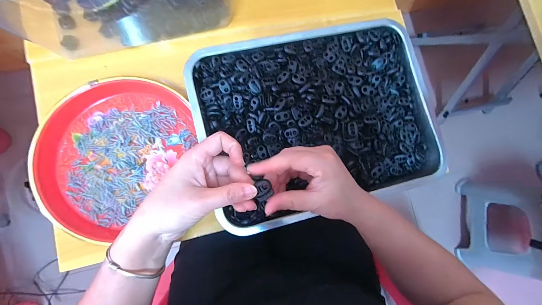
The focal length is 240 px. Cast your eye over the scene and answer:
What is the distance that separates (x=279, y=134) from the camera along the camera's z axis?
348 millimetres

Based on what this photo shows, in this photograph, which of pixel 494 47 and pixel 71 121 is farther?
pixel 494 47

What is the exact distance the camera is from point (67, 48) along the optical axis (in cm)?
36.8

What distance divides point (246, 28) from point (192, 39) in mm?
93

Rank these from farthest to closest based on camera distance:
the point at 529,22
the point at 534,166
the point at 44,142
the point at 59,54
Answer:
the point at 534,166 > the point at 529,22 > the point at 59,54 > the point at 44,142

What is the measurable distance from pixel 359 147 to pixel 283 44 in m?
0.19

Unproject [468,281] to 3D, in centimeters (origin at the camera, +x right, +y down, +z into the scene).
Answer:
(25.0, 16.4, 31.0)

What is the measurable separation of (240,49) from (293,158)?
0.22m

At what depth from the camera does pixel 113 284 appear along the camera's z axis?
220mm

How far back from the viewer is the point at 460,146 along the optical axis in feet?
4.88

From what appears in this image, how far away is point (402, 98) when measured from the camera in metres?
0.40

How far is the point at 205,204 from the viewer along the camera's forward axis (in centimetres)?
22.3

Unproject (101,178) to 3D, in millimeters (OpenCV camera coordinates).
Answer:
(-238, 36, 343)

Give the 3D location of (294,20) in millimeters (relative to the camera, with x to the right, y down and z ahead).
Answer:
(41, -234, 433)

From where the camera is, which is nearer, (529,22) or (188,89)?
(188,89)

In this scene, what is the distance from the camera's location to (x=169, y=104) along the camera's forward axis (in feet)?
1.21

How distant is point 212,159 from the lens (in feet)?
0.83

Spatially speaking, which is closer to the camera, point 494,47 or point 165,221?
point 165,221

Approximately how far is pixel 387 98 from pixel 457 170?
154.3 centimetres

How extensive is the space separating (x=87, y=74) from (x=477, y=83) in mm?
1556

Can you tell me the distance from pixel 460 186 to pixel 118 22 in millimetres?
1323

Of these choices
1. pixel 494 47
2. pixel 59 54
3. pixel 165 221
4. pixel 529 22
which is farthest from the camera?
pixel 494 47

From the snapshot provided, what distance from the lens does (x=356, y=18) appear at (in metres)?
0.43
